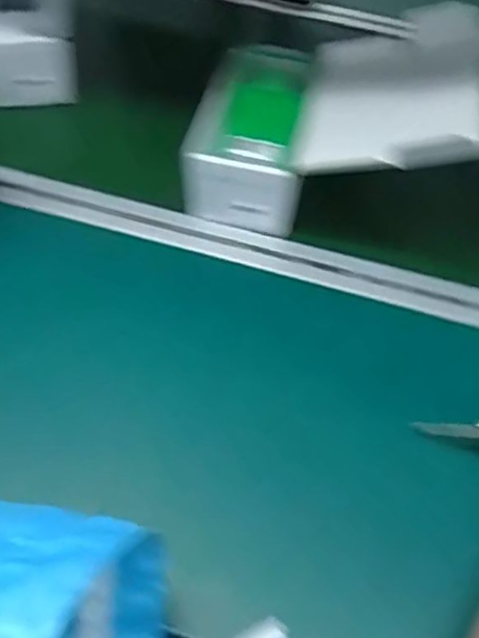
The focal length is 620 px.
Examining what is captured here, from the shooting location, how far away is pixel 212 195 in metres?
0.555

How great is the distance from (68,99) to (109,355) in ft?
0.985

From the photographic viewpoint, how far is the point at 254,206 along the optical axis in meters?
0.551

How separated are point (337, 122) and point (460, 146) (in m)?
0.131

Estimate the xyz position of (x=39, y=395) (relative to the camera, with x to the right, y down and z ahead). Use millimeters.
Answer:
(-172, 65, 544)

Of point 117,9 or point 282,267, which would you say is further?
point 117,9

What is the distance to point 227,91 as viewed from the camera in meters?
0.591

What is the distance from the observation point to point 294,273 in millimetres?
549

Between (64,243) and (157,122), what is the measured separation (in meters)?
0.382

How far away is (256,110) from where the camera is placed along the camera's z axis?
593 millimetres

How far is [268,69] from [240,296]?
234 mm

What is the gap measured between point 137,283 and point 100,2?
1.333 feet

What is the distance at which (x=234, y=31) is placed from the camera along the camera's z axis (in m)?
0.812

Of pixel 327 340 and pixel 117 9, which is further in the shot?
pixel 117 9

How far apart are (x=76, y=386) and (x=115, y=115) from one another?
1.491ft

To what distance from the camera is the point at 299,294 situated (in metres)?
0.546

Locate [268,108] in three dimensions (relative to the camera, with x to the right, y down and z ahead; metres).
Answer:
(0.028, -0.203, 0.598)

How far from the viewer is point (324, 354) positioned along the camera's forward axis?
0.539 metres

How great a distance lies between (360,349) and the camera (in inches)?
20.85

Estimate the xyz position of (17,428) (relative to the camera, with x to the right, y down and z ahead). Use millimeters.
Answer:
(-187, 92, 534)

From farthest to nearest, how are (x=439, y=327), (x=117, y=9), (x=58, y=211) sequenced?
(x=117, y=9)
(x=58, y=211)
(x=439, y=327)

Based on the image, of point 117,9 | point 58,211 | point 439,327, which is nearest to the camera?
point 439,327

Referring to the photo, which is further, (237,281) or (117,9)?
(117,9)
